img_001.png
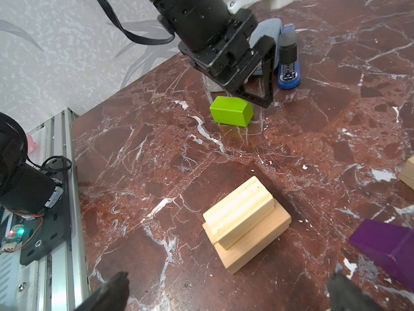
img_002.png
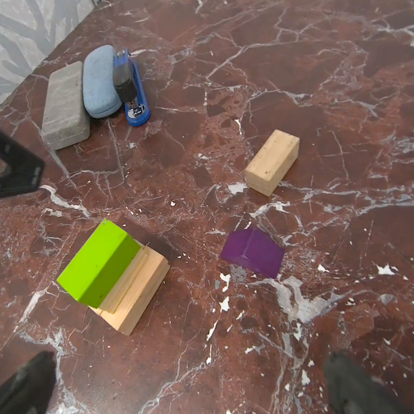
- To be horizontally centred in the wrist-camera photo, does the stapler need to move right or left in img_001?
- Left.
